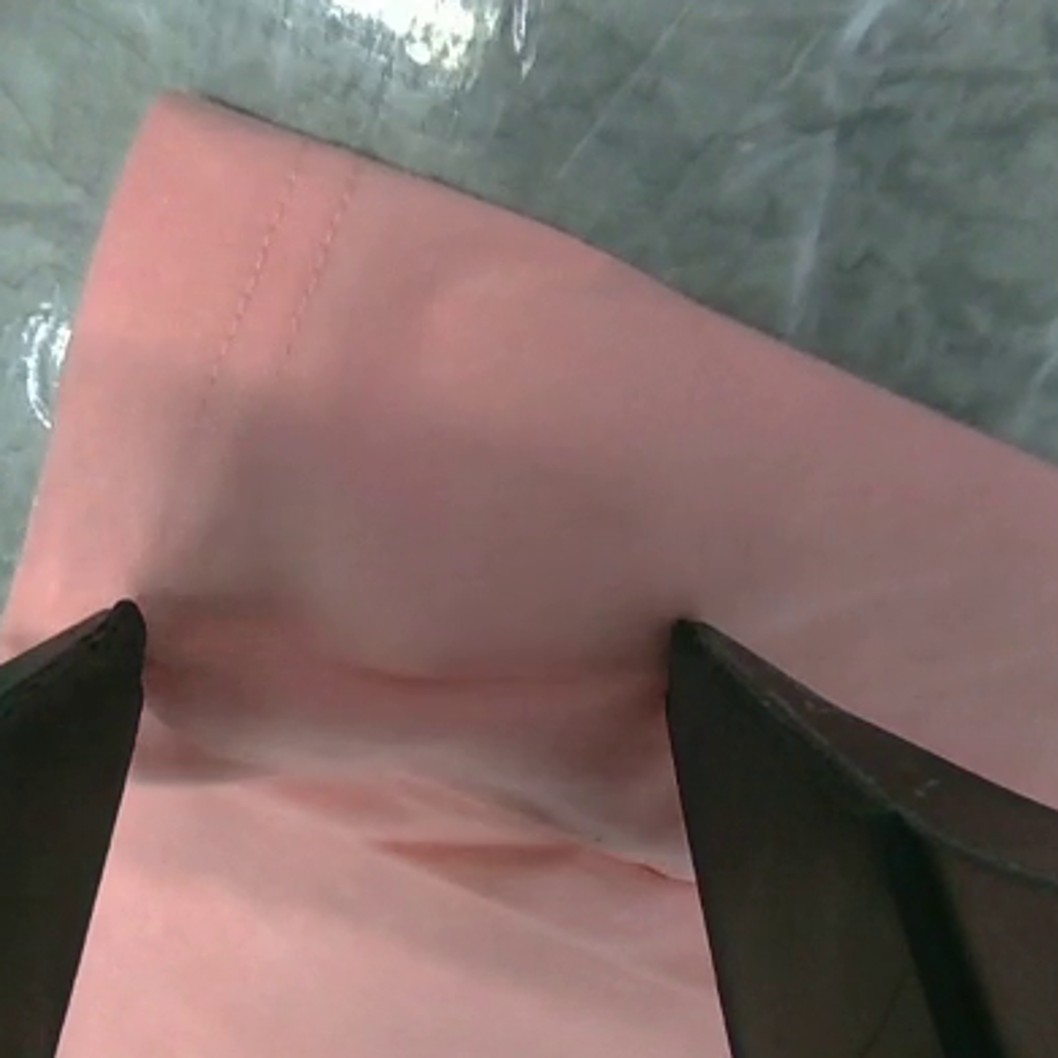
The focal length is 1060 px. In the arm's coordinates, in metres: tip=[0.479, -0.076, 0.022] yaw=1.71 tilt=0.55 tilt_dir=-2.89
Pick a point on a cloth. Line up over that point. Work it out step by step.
Cloth: at (409, 464)
Spot straight below the gripper: (403, 638)
Offset right in the image ~ 0.000 m
Offset up in the image ~ 0.025 m
Image right, in the arm's axes = (cos(yaw), sin(yaw)) = (cos(1.71), sin(1.71)) = (-0.139, 0.990)
Image up, in the arm's axes = (-sin(yaw), cos(yaw)) = (-0.990, -0.139)
Move = offset right * image right + offset up * image up = 0.000 * (-0.139, 0.990) + 0.025 * (-0.990, -0.139) = (-0.025, -0.003) m
Goal = tip + move = (0.479, -0.076) + (-0.025, -0.003) = (0.454, -0.079) m
Length of the move = sqrt((-0.025)**2 + (-0.003)**2) = 0.025 m
Lined up to begin with (within 0.02 m)? 0.025 >= 0.02, so no
